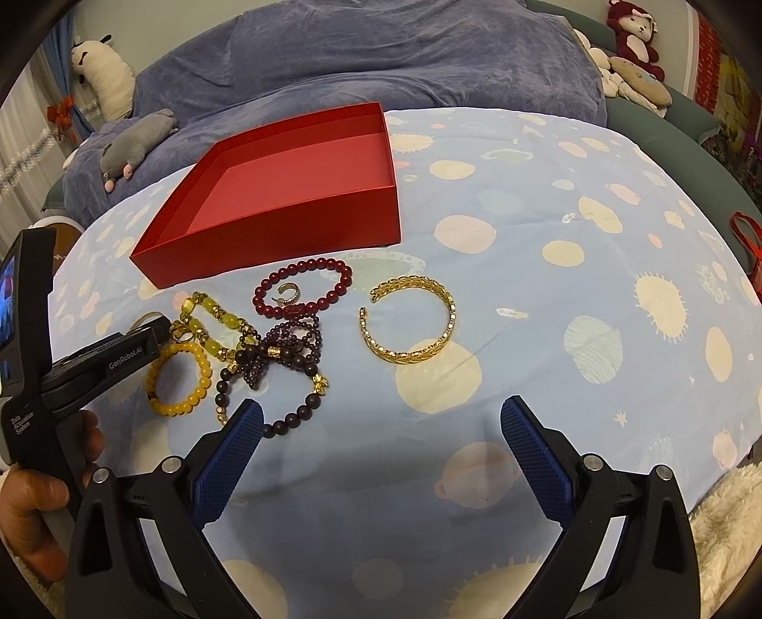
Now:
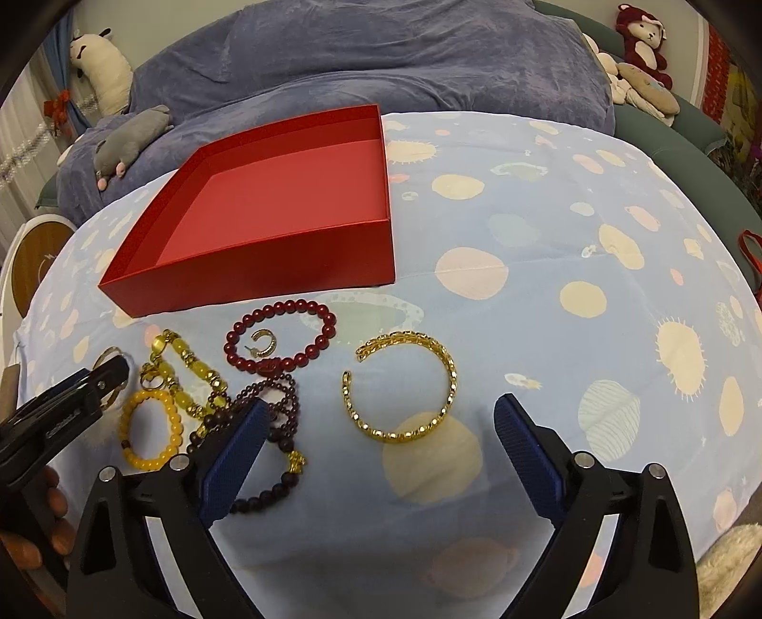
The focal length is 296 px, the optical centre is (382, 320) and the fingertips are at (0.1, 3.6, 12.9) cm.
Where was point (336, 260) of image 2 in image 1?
[349, 225]
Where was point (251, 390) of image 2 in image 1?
[279, 328]
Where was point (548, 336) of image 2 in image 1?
[533, 280]
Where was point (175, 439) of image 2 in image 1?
[205, 381]
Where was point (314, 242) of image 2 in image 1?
[328, 208]
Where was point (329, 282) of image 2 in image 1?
[344, 244]
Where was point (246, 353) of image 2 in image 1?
[273, 303]
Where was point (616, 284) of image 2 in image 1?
[595, 244]
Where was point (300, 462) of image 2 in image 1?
[323, 384]
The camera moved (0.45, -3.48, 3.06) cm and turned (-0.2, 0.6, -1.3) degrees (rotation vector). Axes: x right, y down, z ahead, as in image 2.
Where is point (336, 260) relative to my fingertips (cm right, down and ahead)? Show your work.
In image 1: (349, 225)
Lens distortion: too large to triangulate
Depth by eye: about 16.3 cm
Right of the camera = (x - centre x) * depth / focal length = (336 - 382) * 16.3 / 296 = -2.5 cm
Down from the camera = (y - centre y) * depth / focal length = (260 - 320) * 16.3 / 296 = -3.3 cm
From the fingertips = (right, down, depth) - fingertips = (-2.5, -3.3, 16.3) - (0.1, 3.6, 12.9) = (-2.6, -6.9, 3.4) cm
If I closed now, would that point be between the fingertips? no
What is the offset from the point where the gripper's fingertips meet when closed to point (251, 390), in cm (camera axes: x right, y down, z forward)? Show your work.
In image 1: (279, 328)
Lens distortion: too large to triangulate
Depth by eye: about 14.5 cm
Right of the camera: about -7.1 cm
Down from the camera: about 3.7 cm
From the fingertips = (right, down, depth) - fingertips = (-7.1, 3.7, 14.5) - (0.1, 3.6, 12.9) = (-7.2, 0.1, 1.6) cm
If I closed now, would that point be between the fingertips? no
